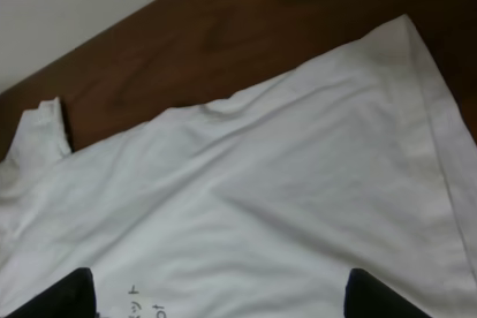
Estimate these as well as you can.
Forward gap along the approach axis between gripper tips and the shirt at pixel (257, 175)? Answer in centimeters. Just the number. 23.5
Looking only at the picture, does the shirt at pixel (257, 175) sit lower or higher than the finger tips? higher
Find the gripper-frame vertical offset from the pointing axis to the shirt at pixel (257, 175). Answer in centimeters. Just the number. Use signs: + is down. 8.2
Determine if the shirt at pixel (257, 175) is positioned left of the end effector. no
